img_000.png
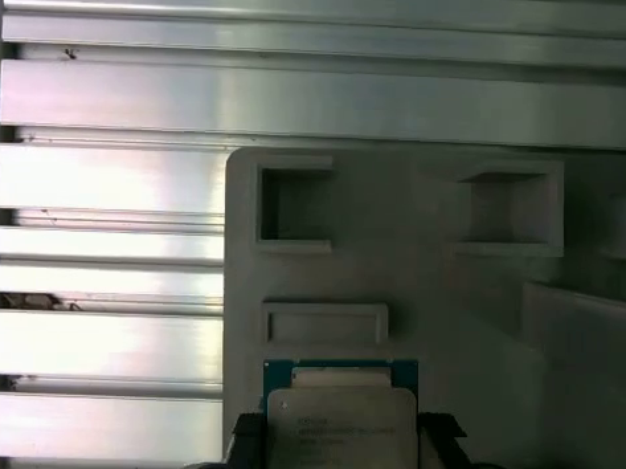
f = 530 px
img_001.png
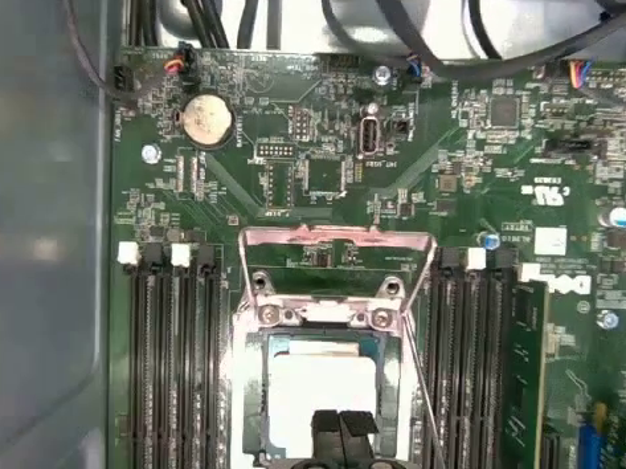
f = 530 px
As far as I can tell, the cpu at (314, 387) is 22 centimeters from the camera.
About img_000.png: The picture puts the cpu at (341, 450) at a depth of 15 centimeters.
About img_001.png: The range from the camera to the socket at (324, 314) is 22 centimeters.
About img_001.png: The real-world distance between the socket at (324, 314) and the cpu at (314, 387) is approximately 3 centimeters.
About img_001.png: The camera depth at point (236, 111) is 22 centimeters.
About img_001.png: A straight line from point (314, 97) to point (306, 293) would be 8 centimeters long.
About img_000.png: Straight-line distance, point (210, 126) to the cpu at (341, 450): 16 centimeters.
